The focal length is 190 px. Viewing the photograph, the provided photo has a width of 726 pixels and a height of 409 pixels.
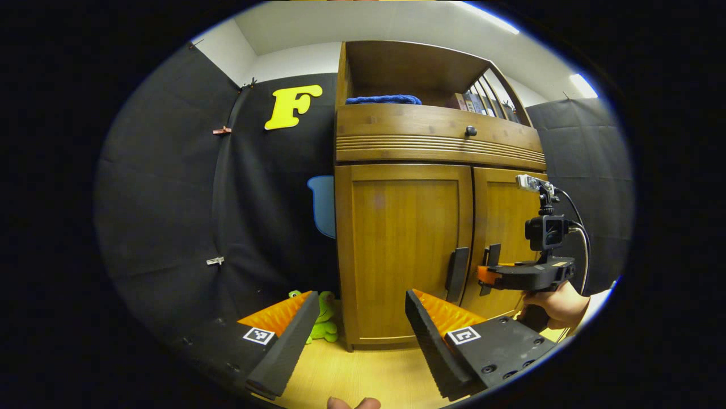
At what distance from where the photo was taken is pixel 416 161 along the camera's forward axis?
0.338m

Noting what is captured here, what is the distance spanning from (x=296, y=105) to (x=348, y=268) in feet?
2.903

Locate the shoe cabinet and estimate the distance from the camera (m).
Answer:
(437, 142), 0.331 m

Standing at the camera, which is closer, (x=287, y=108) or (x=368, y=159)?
(x=368, y=159)

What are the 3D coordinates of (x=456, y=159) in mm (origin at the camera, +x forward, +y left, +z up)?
(328, -196, 114)

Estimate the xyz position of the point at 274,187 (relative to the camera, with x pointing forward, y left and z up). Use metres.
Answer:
(0.754, 0.396, 0.109)

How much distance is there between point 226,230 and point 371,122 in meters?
0.839

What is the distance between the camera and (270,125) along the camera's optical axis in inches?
28.91

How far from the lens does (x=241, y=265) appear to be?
0.727 metres

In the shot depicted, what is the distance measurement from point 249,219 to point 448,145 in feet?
2.797

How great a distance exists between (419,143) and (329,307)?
1.827 ft

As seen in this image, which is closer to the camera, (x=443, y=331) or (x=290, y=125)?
(x=443, y=331)

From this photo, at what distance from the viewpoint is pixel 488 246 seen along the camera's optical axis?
1.089ft

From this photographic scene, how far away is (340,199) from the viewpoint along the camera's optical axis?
13.53 inches

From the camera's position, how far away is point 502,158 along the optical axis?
316 millimetres

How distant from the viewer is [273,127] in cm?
73.7

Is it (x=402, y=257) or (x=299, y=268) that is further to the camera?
(x=299, y=268)

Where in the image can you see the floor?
[351, 369]

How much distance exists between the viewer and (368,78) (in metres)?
0.620
